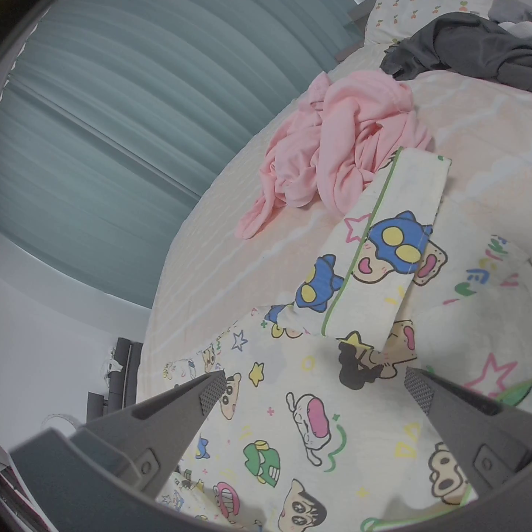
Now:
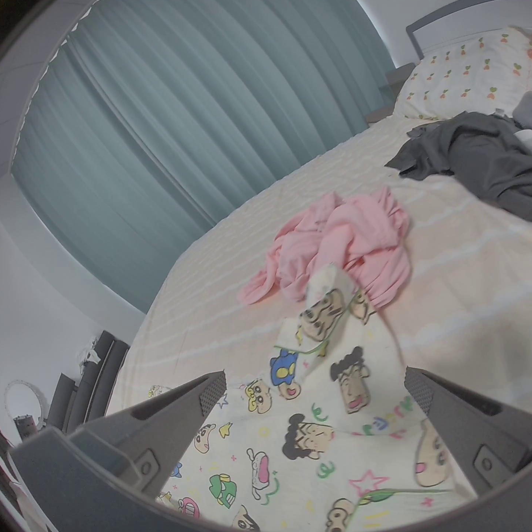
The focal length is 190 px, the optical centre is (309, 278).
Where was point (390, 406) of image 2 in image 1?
[480, 253]
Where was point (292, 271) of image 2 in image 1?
[293, 169]
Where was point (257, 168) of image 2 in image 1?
[232, 130]
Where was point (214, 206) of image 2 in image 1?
[194, 179]
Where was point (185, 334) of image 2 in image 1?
[190, 299]
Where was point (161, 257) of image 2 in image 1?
[155, 248]
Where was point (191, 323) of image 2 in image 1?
[194, 287]
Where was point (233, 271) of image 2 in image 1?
[227, 220]
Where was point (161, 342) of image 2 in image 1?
[169, 320]
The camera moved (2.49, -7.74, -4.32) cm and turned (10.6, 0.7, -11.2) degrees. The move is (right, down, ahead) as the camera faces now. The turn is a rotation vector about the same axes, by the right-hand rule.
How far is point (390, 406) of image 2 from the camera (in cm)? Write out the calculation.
Same point in image 1: (480, 253)
Lens distortion: too large to triangulate
Estimated depth ~ 12.1 cm
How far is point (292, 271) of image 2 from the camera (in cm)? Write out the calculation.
Same point in image 1: (293, 169)
Lens distortion: too large to triangulate
Estimated depth ~ 26.0 cm
